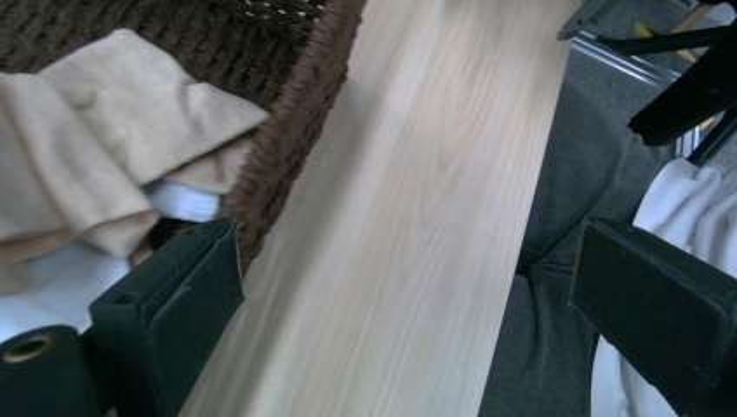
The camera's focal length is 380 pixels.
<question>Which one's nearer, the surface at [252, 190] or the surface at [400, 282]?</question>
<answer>surface at [252, 190]</answer>
